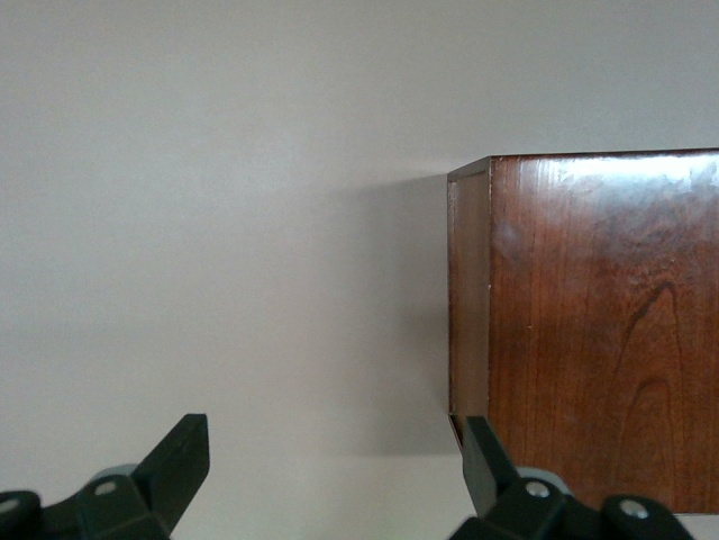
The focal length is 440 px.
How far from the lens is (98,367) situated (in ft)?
2.071

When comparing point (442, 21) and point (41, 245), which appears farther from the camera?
point (41, 245)

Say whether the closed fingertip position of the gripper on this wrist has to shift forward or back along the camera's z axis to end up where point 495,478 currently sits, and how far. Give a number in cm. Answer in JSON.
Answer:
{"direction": "back", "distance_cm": 5.0}

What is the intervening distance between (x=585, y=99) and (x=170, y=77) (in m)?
0.544

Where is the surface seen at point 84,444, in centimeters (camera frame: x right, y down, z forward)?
(-41.9, 25.6, 65.0)

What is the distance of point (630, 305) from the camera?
0.388 metres

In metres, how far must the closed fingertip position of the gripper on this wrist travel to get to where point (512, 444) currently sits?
0.307

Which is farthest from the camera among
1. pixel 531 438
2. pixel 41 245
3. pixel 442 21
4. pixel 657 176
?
pixel 41 245

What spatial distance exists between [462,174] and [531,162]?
0.403 feet

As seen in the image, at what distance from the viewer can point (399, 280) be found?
1.978 feet

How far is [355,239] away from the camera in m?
0.595

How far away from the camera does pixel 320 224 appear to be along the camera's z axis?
1.948 feet

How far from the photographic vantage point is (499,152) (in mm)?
575

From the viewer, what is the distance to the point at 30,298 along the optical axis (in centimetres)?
61.7

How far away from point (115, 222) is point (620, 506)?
655 mm

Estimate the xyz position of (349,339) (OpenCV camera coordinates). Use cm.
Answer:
(-1.9, 9.1, 61.7)

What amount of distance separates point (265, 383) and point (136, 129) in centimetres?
39.0

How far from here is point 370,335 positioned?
61.6 cm

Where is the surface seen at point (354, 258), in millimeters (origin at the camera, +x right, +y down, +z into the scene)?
(-12, -23, 600)

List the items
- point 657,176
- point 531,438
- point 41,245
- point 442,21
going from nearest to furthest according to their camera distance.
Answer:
point 657,176
point 531,438
point 442,21
point 41,245

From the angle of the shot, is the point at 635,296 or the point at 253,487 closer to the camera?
the point at 635,296

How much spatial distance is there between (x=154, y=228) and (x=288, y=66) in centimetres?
28.4

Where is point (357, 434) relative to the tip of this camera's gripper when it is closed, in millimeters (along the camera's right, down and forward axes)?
(3, 173, 475)

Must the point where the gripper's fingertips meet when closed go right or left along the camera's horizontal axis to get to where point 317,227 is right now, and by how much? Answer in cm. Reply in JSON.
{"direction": "left", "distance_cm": 5.2}

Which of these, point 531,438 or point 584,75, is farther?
point 584,75

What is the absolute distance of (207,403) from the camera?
2.089ft

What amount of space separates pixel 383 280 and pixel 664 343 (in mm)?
328
